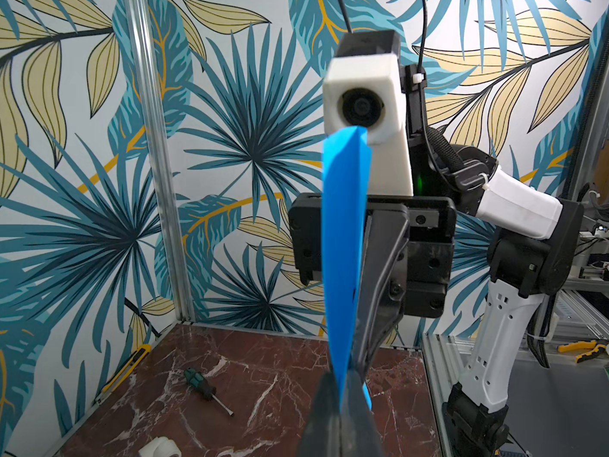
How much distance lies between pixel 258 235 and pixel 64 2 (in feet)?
1.910

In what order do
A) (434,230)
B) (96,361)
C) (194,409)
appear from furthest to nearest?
(96,361)
(194,409)
(434,230)

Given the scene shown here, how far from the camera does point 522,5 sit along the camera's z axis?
529 mm

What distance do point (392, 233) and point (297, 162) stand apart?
62.0cm

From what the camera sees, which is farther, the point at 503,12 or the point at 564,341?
the point at 564,341

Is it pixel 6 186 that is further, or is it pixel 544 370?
pixel 544 370

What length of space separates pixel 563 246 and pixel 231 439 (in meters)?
0.653

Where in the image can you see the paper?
(343, 252)

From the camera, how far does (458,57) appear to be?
0.580 m

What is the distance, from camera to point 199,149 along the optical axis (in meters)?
0.801

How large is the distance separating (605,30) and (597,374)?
0.748m

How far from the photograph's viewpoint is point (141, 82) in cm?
74.6

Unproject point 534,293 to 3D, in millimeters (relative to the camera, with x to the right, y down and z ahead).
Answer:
(333, 89, 386)

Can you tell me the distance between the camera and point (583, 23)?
0.517m

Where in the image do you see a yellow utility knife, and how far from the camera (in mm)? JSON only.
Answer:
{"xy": [124, 370], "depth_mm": 765}

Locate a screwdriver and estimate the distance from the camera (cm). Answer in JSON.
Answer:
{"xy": [203, 386], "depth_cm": 68.3}

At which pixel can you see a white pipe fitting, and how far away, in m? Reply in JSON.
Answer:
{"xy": [160, 453], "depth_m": 0.549}

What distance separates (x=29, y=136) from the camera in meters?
0.553

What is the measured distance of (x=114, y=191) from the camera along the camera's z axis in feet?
2.376

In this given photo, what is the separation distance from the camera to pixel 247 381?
0.717 metres

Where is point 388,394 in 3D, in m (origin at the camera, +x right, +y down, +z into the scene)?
(0.198, 0.358, 0.666)
